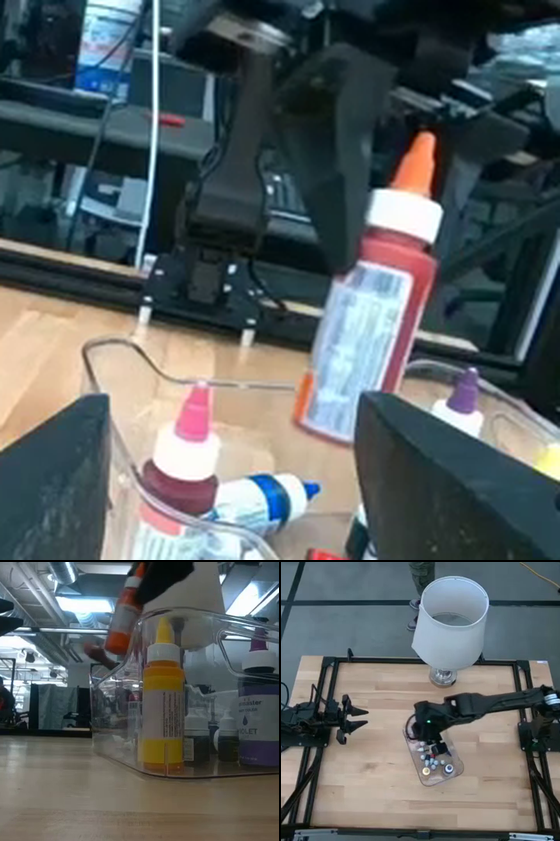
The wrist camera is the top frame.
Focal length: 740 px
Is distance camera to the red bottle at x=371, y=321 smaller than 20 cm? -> No.
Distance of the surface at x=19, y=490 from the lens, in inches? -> 2.7 in.
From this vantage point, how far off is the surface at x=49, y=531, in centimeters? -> 6.7 cm.
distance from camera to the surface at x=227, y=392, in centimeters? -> 62.1 cm.
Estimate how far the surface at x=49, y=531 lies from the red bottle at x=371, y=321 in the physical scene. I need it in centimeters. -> 20.6 cm.
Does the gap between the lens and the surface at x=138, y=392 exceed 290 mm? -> Yes.
